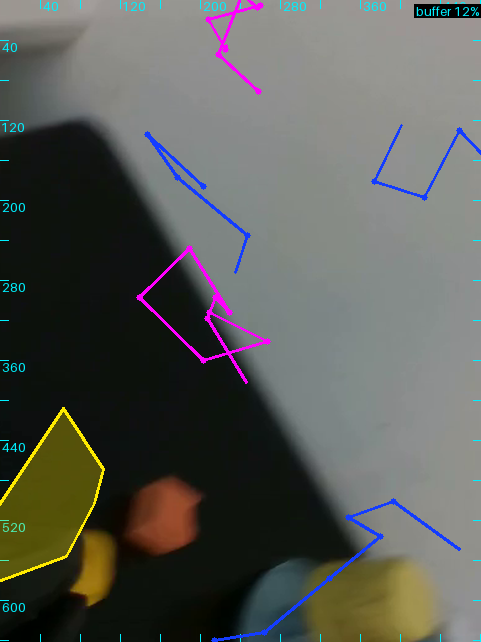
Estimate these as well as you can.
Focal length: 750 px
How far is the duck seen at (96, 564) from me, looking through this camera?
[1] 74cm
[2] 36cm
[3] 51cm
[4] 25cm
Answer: [3] 51cm
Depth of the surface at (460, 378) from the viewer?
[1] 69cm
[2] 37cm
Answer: [1] 69cm
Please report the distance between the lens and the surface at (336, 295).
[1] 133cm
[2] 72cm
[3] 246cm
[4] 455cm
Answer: [2] 72cm
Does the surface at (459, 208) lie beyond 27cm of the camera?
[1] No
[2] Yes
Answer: [2] Yes
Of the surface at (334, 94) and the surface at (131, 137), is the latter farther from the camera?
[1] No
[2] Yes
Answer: [2] Yes
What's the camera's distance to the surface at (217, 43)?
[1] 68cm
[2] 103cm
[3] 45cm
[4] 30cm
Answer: [1] 68cm
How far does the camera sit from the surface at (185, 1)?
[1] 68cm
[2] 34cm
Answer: [1] 68cm
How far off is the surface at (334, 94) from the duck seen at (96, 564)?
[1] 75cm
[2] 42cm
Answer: [2] 42cm
